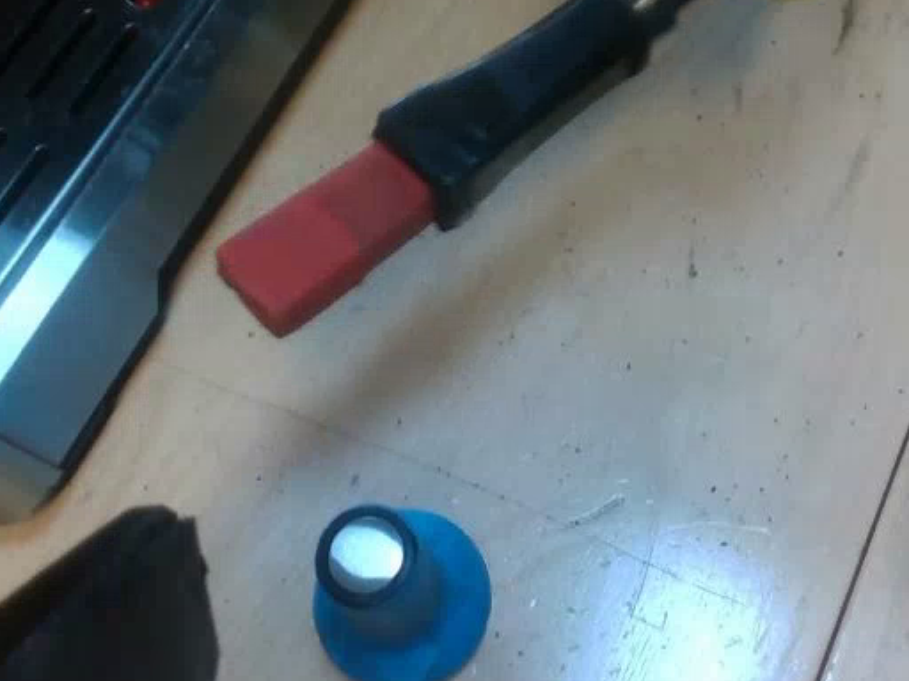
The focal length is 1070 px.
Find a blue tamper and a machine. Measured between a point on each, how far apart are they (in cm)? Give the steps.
Blue tamper: pixel (403, 596), depth ~ 25.9 cm
Machine: pixel (55, 139), depth ~ 31.9 cm
Offset in the image plane ~ 16.2 cm
Depth offset = 31.9 - 25.9 = 6.0 cm
Straight-line distance = sqrt(offset in the image plane**2 + depth offset**2) = sqrt(16.2**2 + 6.0**2) = 17.3 cm
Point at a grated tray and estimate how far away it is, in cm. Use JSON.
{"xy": [20, 208], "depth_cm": 31.1}
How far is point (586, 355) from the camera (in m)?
0.35
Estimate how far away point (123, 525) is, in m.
0.11
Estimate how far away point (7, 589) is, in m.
0.33
